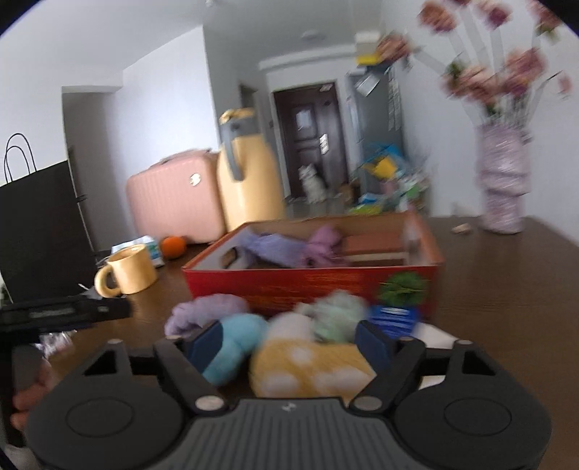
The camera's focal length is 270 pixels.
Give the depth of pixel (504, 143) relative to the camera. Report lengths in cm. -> 37.1 centimeters.
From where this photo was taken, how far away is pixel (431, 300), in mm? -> 268 millimeters.
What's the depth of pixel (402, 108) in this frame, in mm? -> 2305 millimeters.
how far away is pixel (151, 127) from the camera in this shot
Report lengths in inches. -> 102.4 inches.
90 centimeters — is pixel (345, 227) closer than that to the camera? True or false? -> True.
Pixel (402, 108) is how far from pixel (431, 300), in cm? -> 280.3 centimeters.
